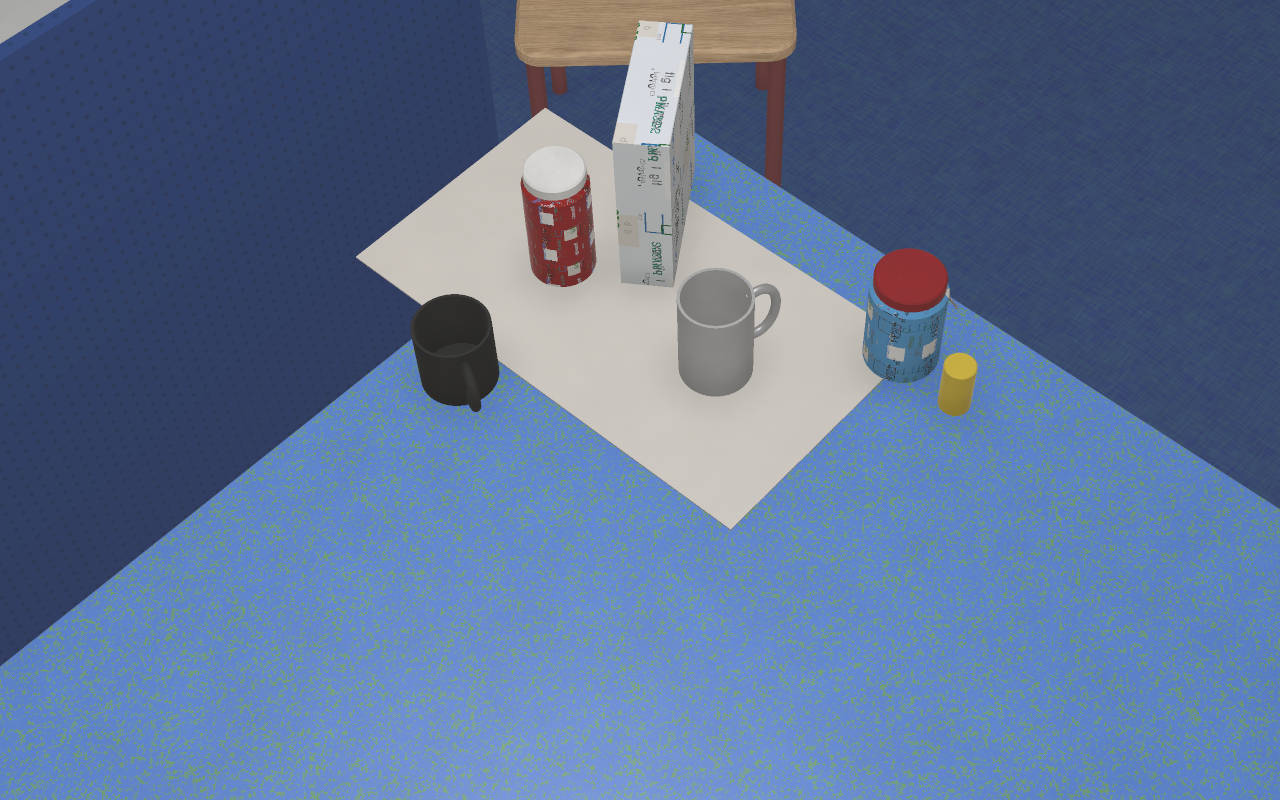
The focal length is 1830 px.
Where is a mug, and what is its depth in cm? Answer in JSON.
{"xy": [723, 347], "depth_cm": 177.9}
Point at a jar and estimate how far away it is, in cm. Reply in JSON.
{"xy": [905, 315], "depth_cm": 175.6}
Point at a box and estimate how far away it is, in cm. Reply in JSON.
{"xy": [655, 153], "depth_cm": 176.8}
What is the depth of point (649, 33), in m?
1.852
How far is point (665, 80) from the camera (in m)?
1.812
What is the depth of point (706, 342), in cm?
177.4
